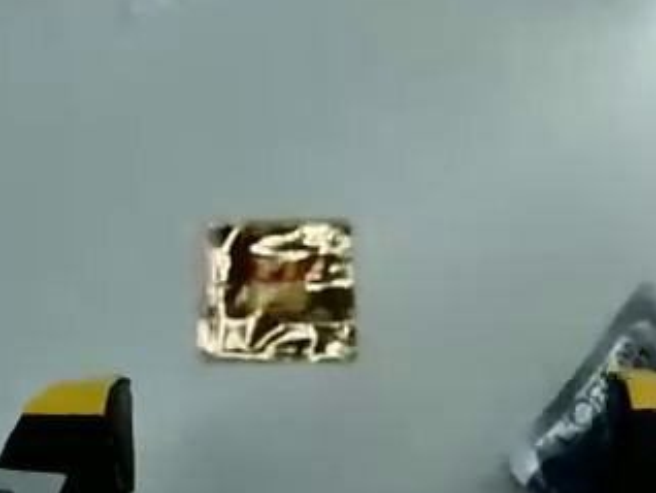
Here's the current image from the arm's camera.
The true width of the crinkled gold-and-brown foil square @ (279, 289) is 6 cm.
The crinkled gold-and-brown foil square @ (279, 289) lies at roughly 18 cm from the camera.
